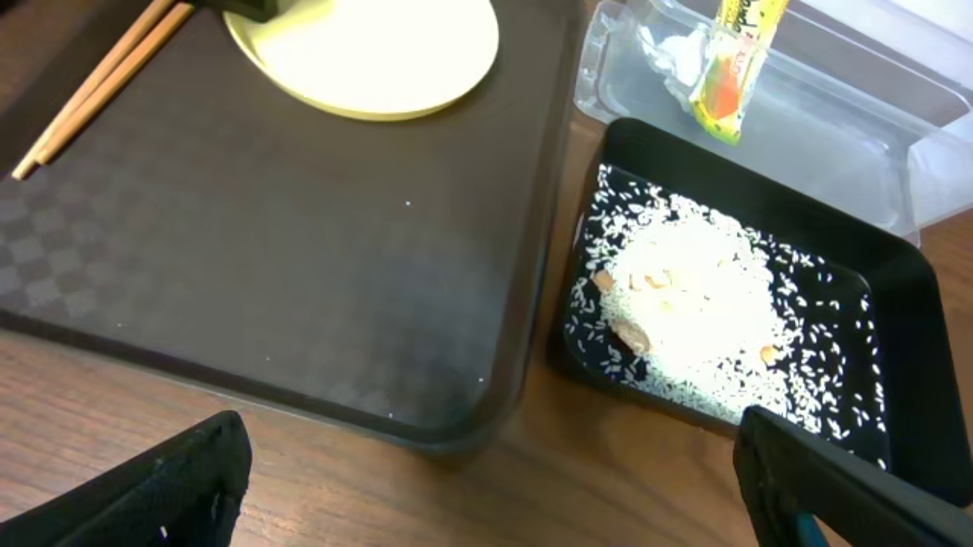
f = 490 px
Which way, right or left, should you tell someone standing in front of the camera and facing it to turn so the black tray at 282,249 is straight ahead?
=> right
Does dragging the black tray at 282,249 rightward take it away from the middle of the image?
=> no
